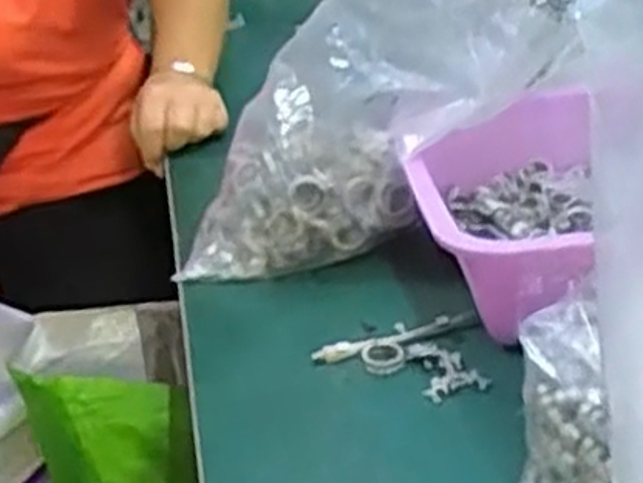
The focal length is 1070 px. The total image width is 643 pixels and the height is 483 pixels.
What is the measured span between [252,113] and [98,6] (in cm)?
47.6

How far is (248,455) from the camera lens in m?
0.529

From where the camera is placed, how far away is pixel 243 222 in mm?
689

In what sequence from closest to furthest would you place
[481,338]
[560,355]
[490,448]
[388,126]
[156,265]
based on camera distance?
1. [560,355]
2. [490,448]
3. [481,338]
4. [388,126]
5. [156,265]

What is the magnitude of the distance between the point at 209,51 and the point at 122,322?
452 mm

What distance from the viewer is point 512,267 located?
0.554m

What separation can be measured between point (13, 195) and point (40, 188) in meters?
0.031

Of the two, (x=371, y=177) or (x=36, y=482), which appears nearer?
(x=371, y=177)

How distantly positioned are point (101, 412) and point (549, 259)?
0.357m

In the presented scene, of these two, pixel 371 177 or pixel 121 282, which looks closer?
pixel 371 177

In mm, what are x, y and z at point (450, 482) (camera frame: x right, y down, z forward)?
(60, 112, 510)

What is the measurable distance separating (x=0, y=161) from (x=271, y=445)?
0.668 m

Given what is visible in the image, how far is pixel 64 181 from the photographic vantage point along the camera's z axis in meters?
1.120

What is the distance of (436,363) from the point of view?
0.592 metres

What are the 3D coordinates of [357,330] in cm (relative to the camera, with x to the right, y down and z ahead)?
(2.1, 5.1, 62.3)

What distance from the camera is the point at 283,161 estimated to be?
27.99 inches

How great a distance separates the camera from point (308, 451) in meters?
0.538

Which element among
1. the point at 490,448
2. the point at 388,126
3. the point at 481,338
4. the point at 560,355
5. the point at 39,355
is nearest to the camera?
the point at 560,355

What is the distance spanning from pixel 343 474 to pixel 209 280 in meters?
0.212

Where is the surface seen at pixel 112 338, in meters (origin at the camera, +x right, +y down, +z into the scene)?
(-0.183, 0.084, 0.933)

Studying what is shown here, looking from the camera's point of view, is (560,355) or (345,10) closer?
(560,355)

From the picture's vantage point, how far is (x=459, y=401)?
0.565 meters

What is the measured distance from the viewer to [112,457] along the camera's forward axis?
0.755 meters
